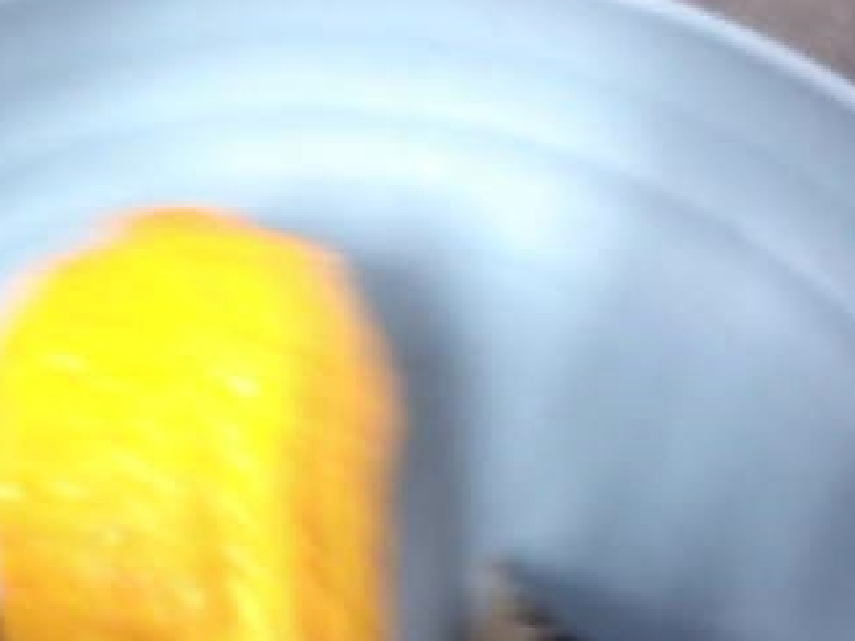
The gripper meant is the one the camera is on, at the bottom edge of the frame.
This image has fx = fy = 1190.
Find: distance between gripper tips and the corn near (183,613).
1.2 in.
